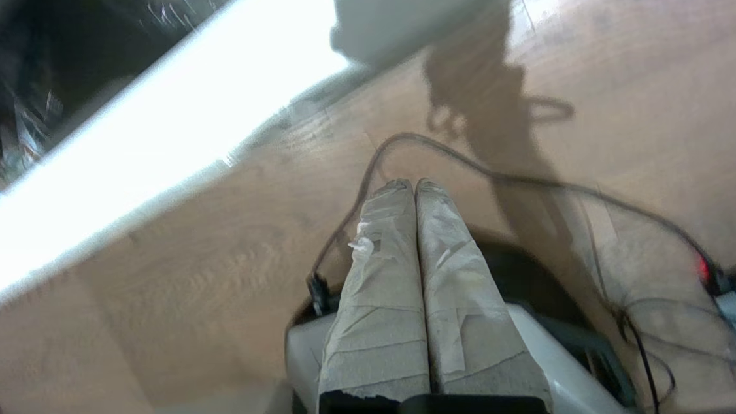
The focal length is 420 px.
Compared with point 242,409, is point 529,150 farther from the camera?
no
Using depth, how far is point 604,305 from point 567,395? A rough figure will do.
282mm
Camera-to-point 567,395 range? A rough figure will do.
590mm
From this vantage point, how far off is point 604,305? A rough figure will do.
800mm
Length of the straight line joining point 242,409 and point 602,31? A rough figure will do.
1180mm
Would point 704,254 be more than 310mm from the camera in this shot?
yes
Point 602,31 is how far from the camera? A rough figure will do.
591mm
